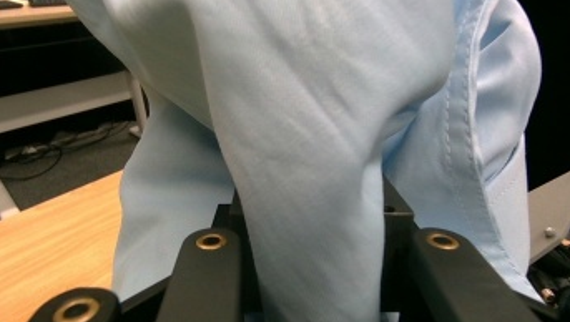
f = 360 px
Which is the more faraway one, the point at (540, 289) or the point at (118, 311)?
point at (540, 289)

For this image, determine the depth of the shirt at (309, 133). In cm, please. Digits only.
6.5

Need depth of the point at (260, 126) from the camera. In cm, please. Digits only.
6.5

Along the viewing direction, how far away is the point at (407, 88)? In cm, please. Digits only.
6.9

